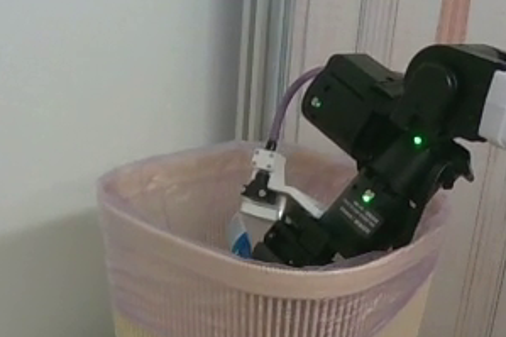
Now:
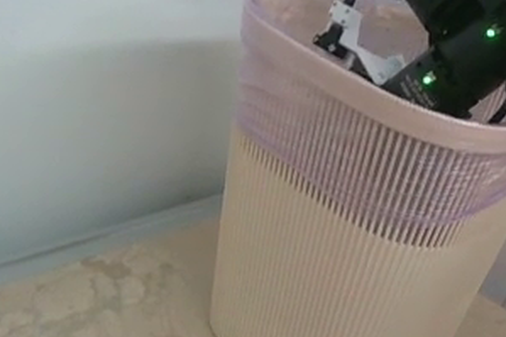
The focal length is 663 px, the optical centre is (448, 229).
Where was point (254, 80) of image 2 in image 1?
[123, 264]
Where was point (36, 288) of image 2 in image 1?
out of view
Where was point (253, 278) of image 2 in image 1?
out of view
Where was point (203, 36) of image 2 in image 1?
[87, 207]
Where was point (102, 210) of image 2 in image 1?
out of view
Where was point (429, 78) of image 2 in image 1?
moved
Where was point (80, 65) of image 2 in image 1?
out of view
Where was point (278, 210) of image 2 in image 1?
out of view
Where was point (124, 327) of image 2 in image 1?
out of view
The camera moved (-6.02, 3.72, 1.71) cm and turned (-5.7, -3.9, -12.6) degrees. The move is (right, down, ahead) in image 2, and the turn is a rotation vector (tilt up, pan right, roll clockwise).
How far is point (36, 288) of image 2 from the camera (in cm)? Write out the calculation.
Match in image 1: out of view, so can't triangulate
Depth: about 58.5 cm
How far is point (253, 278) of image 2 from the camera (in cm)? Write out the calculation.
Match in image 1: out of view, so can't triangulate
Depth: about 55.1 cm
